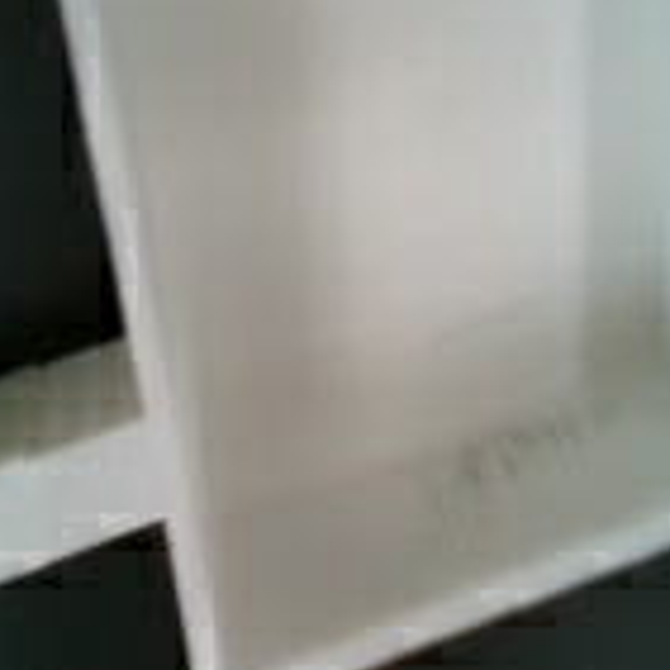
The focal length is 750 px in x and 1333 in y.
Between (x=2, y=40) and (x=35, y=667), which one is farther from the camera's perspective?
(x=35, y=667)

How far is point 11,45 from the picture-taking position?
0.20 metres

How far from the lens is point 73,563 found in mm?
247

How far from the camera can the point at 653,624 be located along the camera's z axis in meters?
0.31

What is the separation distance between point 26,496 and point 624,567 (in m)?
0.22

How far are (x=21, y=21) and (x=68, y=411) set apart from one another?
0.06 meters

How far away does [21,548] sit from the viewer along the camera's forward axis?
0.21 m

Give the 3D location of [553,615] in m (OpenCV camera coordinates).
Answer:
(0.087, 0.063, 0.298)

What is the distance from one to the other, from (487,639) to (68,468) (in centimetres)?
16.6

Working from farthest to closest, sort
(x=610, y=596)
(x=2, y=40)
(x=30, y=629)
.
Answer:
(x=610, y=596) > (x=30, y=629) > (x=2, y=40)

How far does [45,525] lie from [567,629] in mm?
202

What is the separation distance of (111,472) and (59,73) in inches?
2.48

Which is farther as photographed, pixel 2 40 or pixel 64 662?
pixel 64 662

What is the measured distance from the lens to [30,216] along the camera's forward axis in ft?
0.70

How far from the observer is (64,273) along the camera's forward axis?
0.22 metres

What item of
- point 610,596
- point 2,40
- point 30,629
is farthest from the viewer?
point 610,596

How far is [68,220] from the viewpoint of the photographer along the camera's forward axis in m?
0.22

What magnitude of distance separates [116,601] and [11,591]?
0.03m

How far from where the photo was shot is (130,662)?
0.26 meters

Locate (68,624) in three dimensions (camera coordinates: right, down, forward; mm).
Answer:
(-90, 55, 253)

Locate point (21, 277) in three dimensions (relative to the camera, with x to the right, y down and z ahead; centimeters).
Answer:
(-9.1, -0.9, 21.9)

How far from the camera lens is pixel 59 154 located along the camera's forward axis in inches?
8.32
